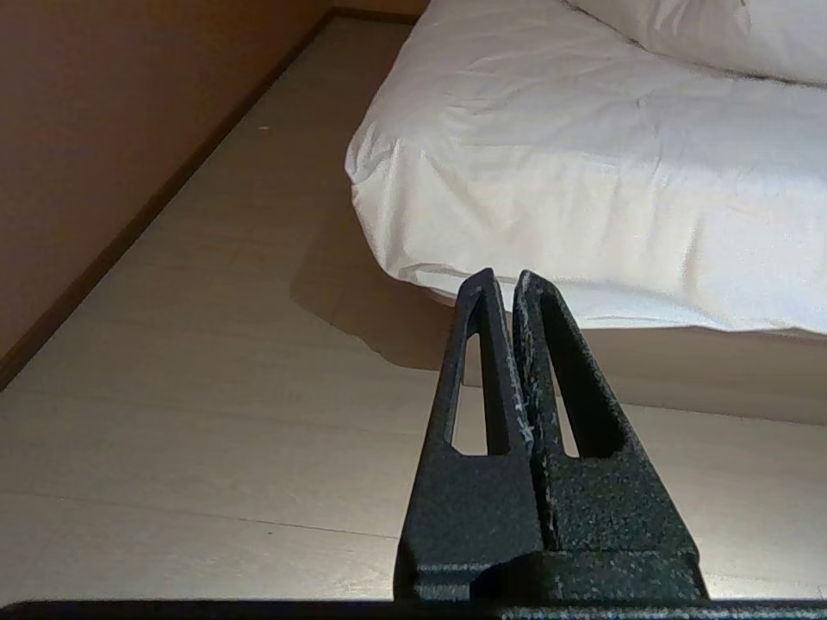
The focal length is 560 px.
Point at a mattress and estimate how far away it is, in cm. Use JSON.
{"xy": [723, 201], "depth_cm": 73.7}
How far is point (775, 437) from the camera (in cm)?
107.4
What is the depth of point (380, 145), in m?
0.77
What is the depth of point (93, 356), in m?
1.11
